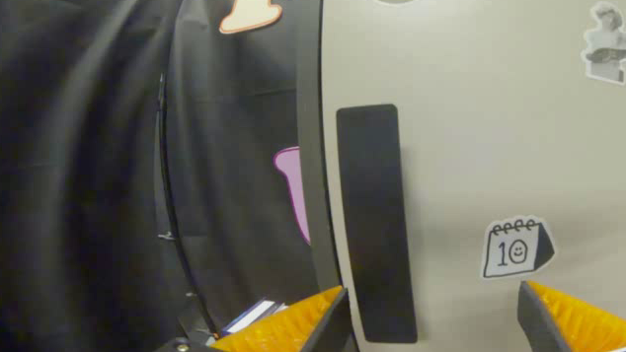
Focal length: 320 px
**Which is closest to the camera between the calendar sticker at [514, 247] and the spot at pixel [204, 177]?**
The nearer one is the calendar sticker at [514, 247].

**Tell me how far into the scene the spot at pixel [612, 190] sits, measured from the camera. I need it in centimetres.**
About 12.5 cm.

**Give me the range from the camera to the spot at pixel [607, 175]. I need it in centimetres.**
12.6 cm from the camera.

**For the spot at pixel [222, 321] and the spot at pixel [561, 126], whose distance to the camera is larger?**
The spot at pixel [222, 321] is more distant.

